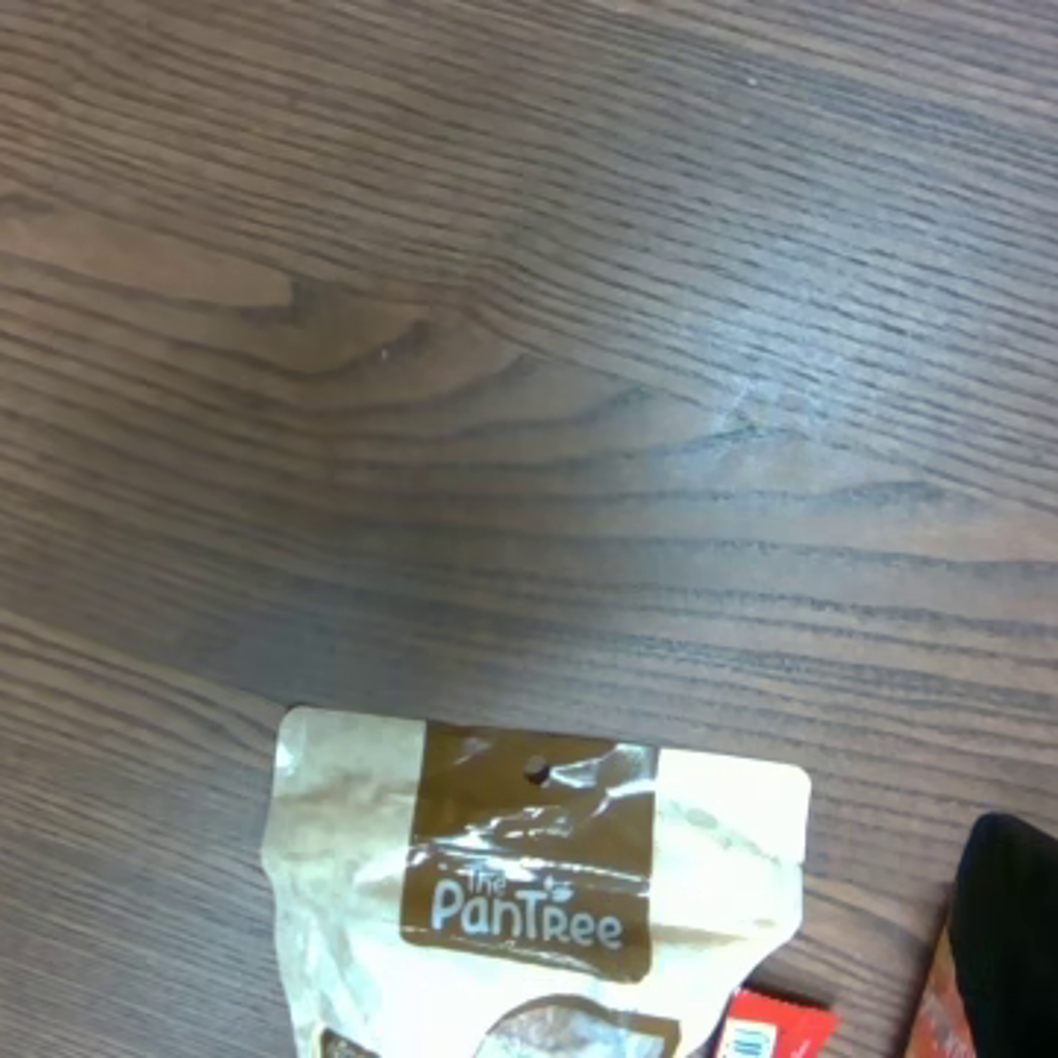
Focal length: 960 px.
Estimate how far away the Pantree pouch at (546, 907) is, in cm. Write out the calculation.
Real size ≈ 15.3 cm
Opposite edges: (271, 879), (791, 933)
Size in the image = √((791 - 271)² + (933 - 879)²) = 523 px
Depth = focal length × real size / size in the image = 960 × 15.3 / 523 = 28.1 cm
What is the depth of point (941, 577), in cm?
26.5
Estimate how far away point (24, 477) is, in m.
0.286
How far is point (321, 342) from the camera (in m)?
0.270
